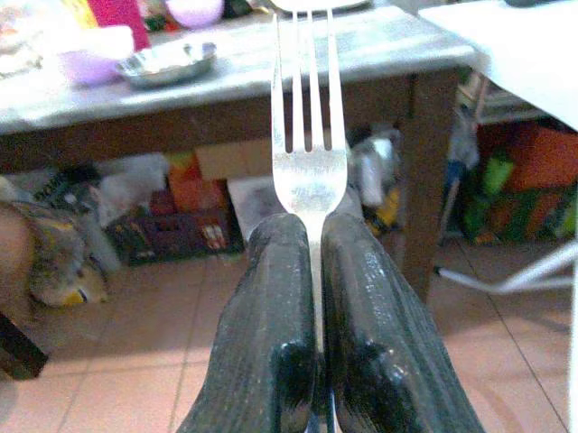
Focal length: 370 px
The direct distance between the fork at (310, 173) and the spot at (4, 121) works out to 0.598 metres.
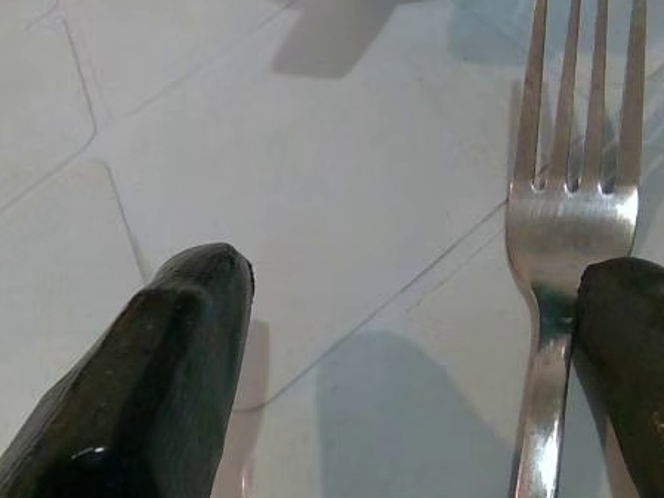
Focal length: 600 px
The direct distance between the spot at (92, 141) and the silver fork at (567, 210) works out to 0.134 metres.
